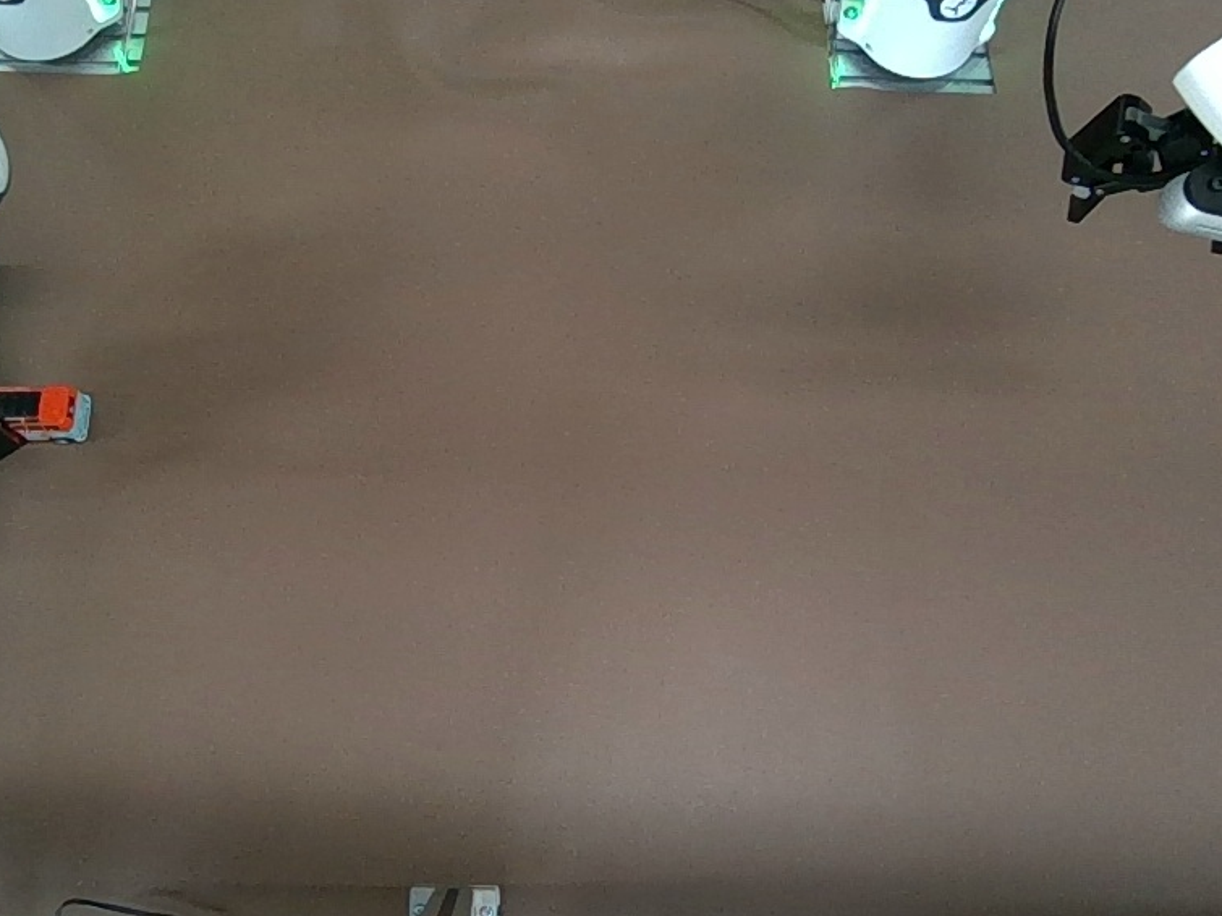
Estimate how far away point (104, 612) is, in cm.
104.6
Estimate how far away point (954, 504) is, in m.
1.08
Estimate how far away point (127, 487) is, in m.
1.09
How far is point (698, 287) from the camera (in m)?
1.16
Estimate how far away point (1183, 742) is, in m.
1.01
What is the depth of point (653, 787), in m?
1.00
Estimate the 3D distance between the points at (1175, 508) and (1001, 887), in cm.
43.0
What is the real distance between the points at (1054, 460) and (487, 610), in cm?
61.1
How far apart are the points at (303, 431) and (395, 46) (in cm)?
48.0
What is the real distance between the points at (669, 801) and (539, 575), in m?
0.24
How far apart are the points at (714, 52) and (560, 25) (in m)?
0.19
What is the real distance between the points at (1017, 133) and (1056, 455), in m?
0.39
